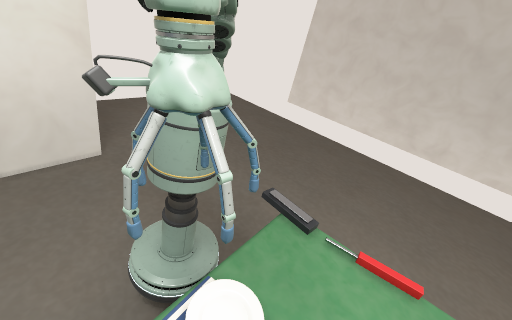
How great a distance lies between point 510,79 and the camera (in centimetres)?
332.2

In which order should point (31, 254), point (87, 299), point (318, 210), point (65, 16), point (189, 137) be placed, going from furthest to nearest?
1. point (318, 210)
2. point (65, 16)
3. point (31, 254)
4. point (87, 299)
5. point (189, 137)

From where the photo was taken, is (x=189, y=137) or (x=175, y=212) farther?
(x=175, y=212)

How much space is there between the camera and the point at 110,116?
287.8 centimetres

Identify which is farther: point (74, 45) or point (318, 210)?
point (318, 210)

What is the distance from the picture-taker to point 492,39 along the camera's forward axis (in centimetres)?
332.3

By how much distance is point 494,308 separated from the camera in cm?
170.0

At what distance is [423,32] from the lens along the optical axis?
147.22 inches

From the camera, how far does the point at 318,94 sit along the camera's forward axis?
16.405 ft

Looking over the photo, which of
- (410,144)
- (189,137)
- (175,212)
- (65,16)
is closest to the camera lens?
(189,137)

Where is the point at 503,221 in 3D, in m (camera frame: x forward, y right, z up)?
(2.860, 2.957, -0.735)

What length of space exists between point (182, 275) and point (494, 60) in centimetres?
474.0

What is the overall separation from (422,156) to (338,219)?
3020 millimetres

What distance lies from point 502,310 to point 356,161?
2.028 meters

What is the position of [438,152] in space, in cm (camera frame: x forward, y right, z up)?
(403.5, 307.6, 12.6)

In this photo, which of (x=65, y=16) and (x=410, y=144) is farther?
(x=410, y=144)

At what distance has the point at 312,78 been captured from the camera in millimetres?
4986

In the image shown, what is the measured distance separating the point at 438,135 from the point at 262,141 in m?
3.029

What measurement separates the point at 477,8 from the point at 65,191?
5278 millimetres

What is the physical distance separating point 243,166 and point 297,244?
1.873m

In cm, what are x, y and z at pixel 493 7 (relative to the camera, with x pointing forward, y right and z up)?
(324.0, 321.4, 206.4)

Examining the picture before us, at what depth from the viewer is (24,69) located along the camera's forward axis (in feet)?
5.037

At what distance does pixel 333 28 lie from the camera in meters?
4.493
